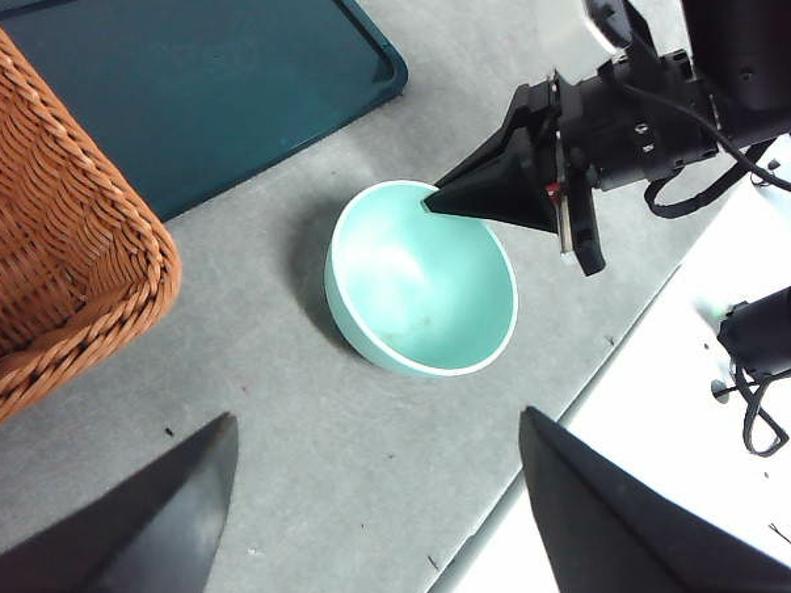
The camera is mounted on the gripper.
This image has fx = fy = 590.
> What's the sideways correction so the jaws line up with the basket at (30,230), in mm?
left: 176 millimeters
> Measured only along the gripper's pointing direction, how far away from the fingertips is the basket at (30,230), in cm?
18.4 centimeters
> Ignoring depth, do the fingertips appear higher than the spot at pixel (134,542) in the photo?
yes
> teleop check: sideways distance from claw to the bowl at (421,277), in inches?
right: 1.0 inches
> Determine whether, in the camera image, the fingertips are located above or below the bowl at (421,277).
below
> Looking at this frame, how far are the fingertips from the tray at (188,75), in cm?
33.0 centimeters
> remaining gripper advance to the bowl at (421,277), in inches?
10.4 inches
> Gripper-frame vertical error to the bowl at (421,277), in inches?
down: 2.4 inches
